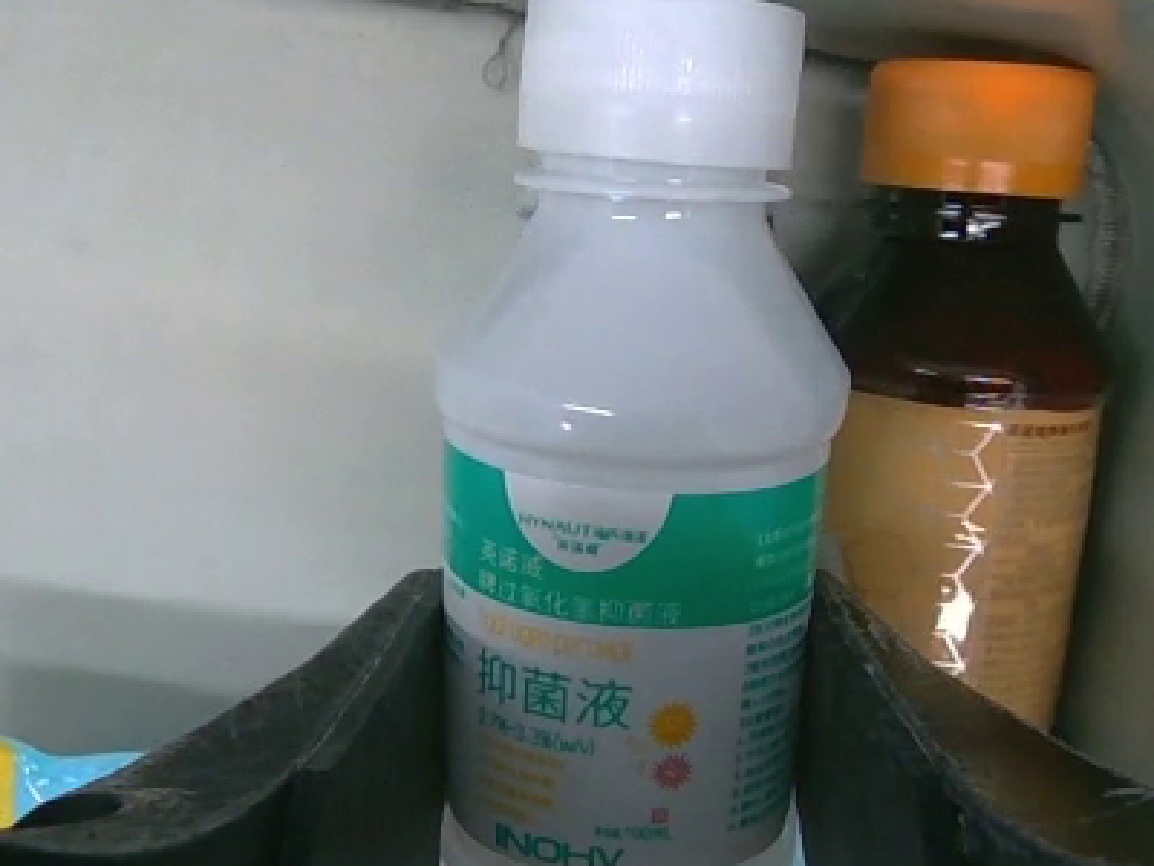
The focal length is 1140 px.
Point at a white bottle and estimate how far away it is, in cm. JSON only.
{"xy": [647, 385], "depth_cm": 10.5}
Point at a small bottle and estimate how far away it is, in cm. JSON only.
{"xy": [967, 448], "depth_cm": 14.2}
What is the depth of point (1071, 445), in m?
0.14
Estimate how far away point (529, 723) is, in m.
0.11
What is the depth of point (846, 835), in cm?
10.5
